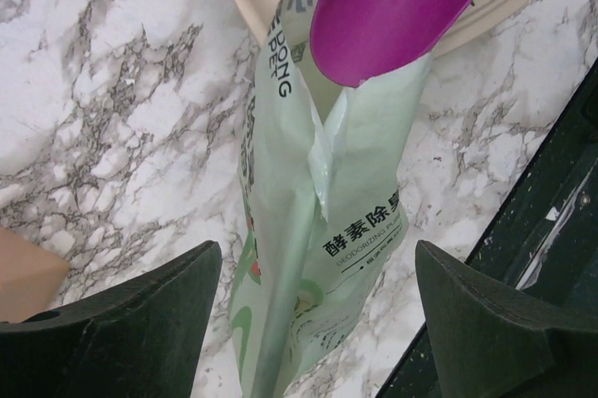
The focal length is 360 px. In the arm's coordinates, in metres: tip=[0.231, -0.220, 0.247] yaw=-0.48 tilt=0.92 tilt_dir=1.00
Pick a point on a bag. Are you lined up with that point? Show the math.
Bag: pixel (327, 130)
Spot straight below the gripper: (313, 244)
Error right in the picture ≈ 0.005 m
Error up in the picture ≈ 0.050 m
Picture right, in the arm's axes = (cos(yaw), sin(yaw)) = (cos(-0.48), sin(-0.48)) = (0.887, -0.462)
Picture up, in the arm's axes = (-sin(yaw), cos(yaw)) = (0.462, 0.887)
Move = error right · picture right + error up · picture up = 0.005 · (0.887, -0.462) + 0.050 · (0.462, 0.887) = (0.028, 0.042) m
Target = tip + move = (0.231, -0.220) + (0.028, 0.042) = (0.259, -0.178) m
Length of the move = √(0.028² + 0.042²) = 0.050 m
Lined up (within 0.02 m)? 0.050 ≥ 0.02, so no
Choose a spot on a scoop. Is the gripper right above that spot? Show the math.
Scoop: pixel (371, 35)
Spot straight below the gripper: (313, 244)
Error right in the picture ≈ 0.023 m
Error up in the picture ≈ 0.090 m
Picture right, in the arm's axes = (cos(yaw), sin(yaw)) = (cos(-0.48), sin(-0.48)) = (0.887, -0.462)
Picture up, in the arm's axes = (-sin(yaw), cos(yaw)) = (0.462, 0.887)
Move = error right · picture right + error up · picture up = 0.023 · (0.887, -0.462) + 0.090 · (0.462, 0.887) = (0.062, 0.069) m
Target = tip + move = (0.231, -0.220) + (0.062, 0.069) = (0.293, -0.151) m
Length of the move = √(0.062² + 0.069²) = 0.093 m
Lined up (within 0.02 m)? 0.093 ≥ 0.02, so no
